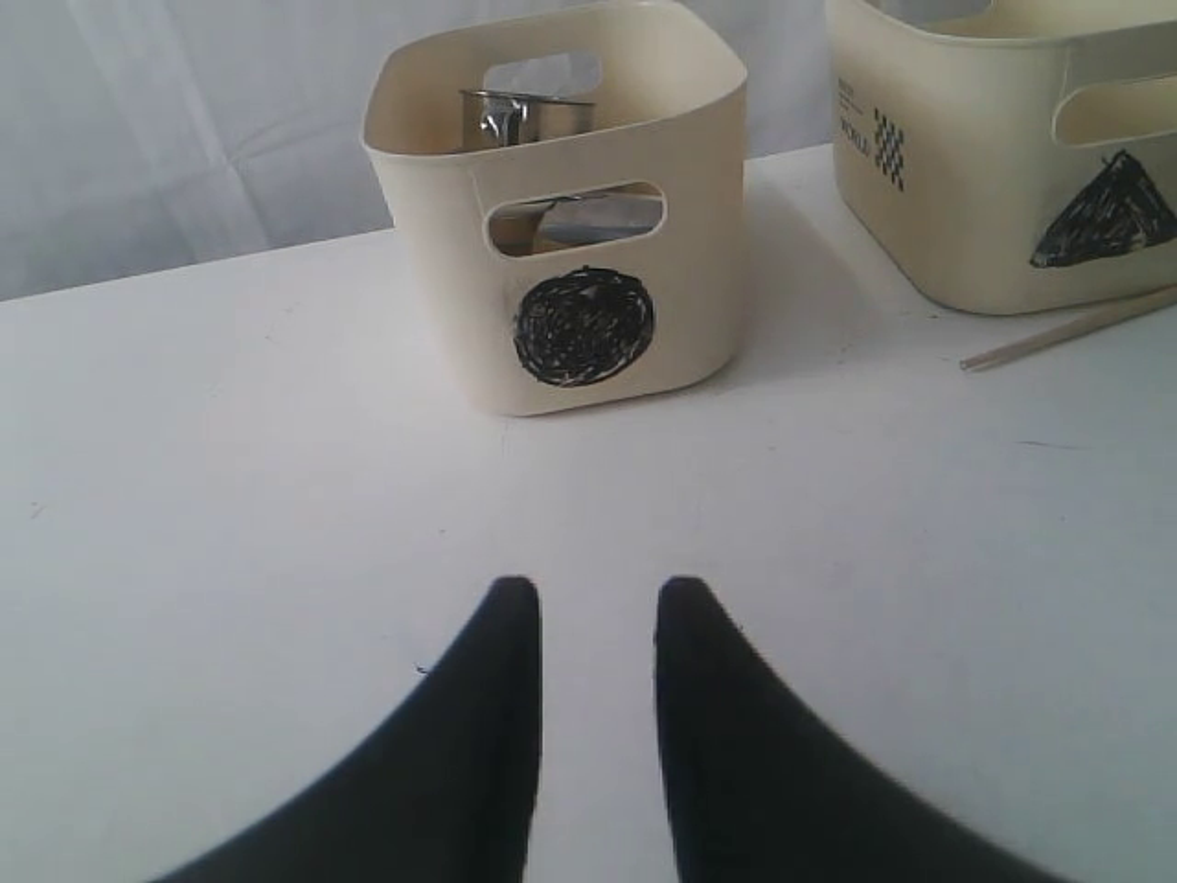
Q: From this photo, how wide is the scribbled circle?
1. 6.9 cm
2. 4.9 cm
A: 1. 6.9 cm
